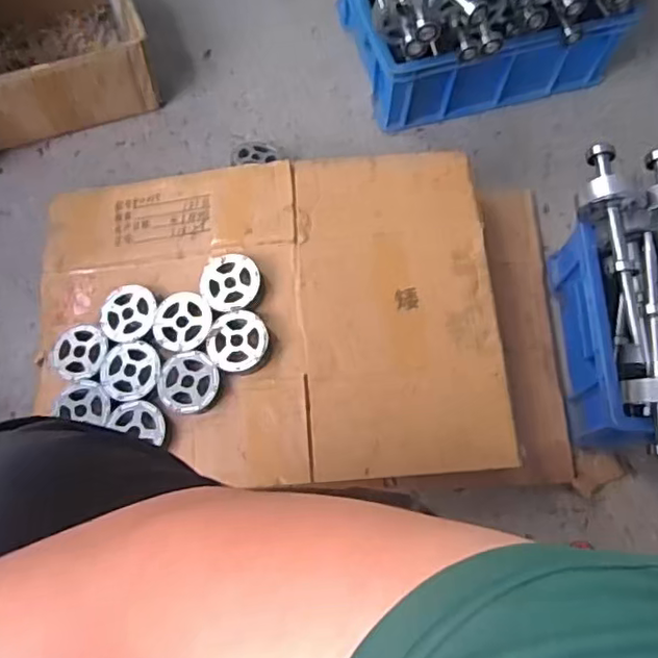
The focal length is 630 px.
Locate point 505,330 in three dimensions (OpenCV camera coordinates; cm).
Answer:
(25.4, 0.2, 91.1)

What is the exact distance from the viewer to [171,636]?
8.61 inches

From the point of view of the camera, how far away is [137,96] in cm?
100.8

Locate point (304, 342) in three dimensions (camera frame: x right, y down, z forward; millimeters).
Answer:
(-31, 17, 811)

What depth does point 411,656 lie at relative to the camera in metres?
0.178

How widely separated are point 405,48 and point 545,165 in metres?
0.319

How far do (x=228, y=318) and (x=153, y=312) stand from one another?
10.8cm

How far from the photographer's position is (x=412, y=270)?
84.8 cm

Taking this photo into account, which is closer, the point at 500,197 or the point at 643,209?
the point at 643,209

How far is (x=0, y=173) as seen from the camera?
100.1 centimetres

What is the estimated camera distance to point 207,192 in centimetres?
89.8

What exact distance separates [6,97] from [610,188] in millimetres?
847

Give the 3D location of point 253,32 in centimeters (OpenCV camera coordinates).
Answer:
(-13.1, -51.5, 110.1)

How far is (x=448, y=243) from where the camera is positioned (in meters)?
0.856

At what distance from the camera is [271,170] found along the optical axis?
90.1cm

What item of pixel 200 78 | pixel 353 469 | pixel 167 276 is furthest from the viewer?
pixel 200 78

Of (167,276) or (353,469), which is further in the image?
(167,276)

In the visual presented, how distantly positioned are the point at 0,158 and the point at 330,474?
73.2cm

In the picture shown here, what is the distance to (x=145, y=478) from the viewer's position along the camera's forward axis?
415 mm

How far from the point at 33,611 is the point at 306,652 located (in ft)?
0.365

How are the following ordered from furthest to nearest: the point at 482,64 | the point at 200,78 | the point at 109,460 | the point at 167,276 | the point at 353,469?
1. the point at 200,78
2. the point at 482,64
3. the point at 167,276
4. the point at 353,469
5. the point at 109,460

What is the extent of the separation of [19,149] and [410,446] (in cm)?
77.6

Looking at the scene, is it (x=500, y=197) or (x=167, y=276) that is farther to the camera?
(x=500, y=197)
